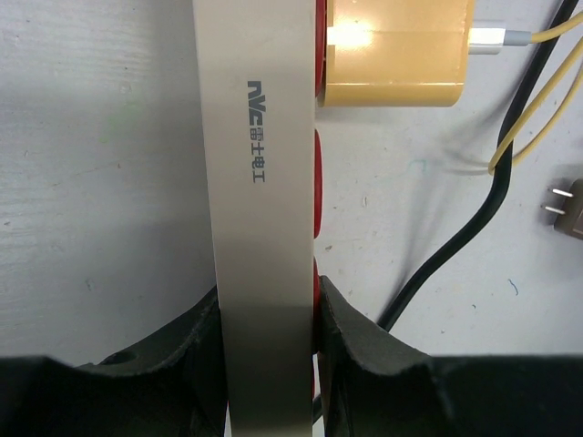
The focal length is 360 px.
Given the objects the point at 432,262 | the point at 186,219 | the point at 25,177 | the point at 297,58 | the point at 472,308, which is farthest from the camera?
the point at 472,308

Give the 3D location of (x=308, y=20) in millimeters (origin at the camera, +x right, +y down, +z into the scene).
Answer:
(3, -47, 82)

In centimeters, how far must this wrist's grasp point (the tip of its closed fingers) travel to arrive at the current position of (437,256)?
9.3

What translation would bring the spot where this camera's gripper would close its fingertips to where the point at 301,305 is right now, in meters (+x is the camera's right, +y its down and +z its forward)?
(0.009, 0.000, -0.043)

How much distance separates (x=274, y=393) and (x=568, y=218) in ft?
0.845

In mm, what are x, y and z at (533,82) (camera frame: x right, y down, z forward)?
(136, -80, 202)

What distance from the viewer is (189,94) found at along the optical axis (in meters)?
0.125

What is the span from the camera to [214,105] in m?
0.085

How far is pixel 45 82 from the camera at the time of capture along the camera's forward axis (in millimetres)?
105

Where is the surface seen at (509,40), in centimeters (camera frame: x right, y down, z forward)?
(6.9, -5.9, 11.4)

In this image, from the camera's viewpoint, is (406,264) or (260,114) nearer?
(260,114)

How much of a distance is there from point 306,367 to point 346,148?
0.096m

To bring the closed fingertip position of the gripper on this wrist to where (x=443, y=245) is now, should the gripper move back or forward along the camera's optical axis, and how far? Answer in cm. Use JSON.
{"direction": "forward", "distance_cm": 4.4}

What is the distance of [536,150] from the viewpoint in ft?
0.759

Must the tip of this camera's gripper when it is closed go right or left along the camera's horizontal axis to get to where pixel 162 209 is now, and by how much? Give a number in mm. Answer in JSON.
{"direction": "left", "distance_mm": 42}

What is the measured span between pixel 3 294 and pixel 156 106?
8.0 cm

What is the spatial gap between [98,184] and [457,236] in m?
0.173

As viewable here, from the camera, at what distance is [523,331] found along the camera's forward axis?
0.968 ft

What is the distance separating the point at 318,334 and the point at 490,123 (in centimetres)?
16.4

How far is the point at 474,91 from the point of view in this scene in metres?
0.190

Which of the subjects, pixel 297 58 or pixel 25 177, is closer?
pixel 297 58

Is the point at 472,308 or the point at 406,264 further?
the point at 472,308

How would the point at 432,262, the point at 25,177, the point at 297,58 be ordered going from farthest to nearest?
1. the point at 432,262
2. the point at 25,177
3. the point at 297,58

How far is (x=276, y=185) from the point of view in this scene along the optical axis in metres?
0.093

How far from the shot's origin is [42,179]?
0.111m

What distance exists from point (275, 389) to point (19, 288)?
9.1 cm

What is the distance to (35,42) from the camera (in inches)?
4.00
